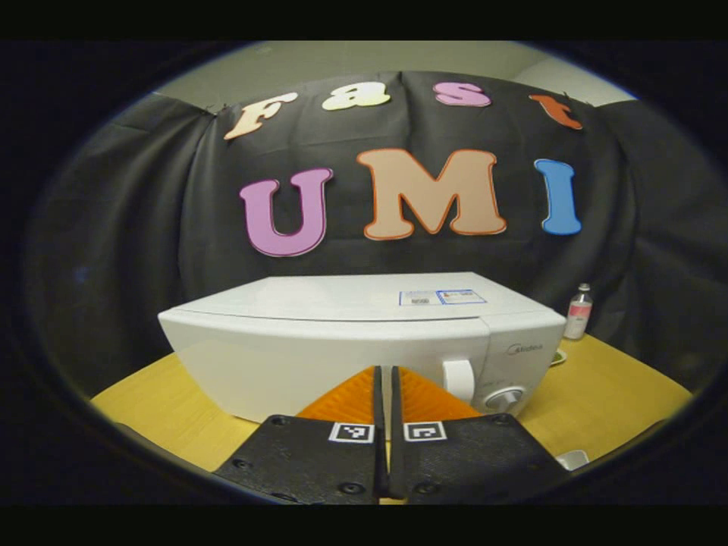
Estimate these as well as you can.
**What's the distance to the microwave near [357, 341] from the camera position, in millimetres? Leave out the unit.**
169

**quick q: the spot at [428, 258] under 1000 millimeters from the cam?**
yep

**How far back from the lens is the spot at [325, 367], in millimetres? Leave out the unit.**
181

